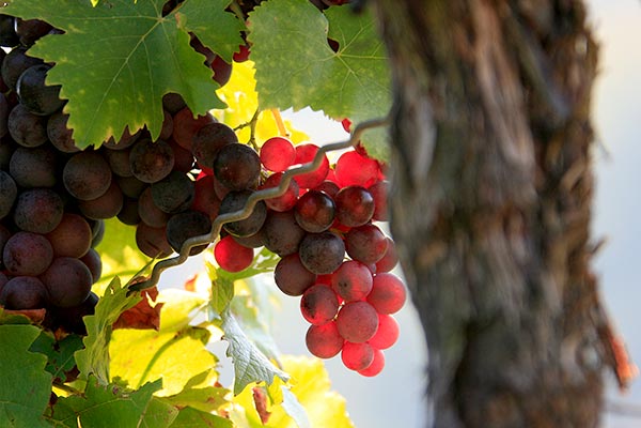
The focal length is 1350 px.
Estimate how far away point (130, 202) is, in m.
0.589
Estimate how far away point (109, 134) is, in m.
0.549
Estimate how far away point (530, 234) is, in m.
0.326
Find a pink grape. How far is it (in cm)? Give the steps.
Pixel: (315, 174)
Edges: (307, 144), (313, 187)
Size in pixels = √((313 − 307)² + (187 − 144)²) = 43 px
True size ≈ 1.8 cm
Depth = focal length × true size ÷ size in pixels = 1350 × 1.8 ÷ 43 = 56.5 cm
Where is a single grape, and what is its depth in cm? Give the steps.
Pixel: (38, 91)
Edges: (26, 70), (50, 113)
Size in pixels = √((50 − 26)² + (113 − 70)²) = 49 px
True size ≈ 2.1 cm
Depth = focal length × true size ÷ size in pixels = 1350 × 2.1 ÷ 49 = 57.9 cm
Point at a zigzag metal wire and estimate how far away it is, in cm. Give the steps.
Pixel: (251, 204)
Edges: (129, 290), (386, 117)
Size in pixels = √((386 − 129)² + (290 − 117)²) = 310 px
True size ≈ 11.8 cm
Depth = focal length × true size ÷ size in pixels = 1350 × 11.8 ÷ 310 = 51.4 cm
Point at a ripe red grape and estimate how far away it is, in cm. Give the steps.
Pixel: (357, 321)
Edges: (354, 342), (361, 301)
Size in pixels = √((361 − 354)² + (342 − 301)²) = 42 px
True size ≈ 1.8 cm
Depth = focal length × true size ÷ size in pixels = 1350 × 1.8 ÷ 42 = 57.9 cm
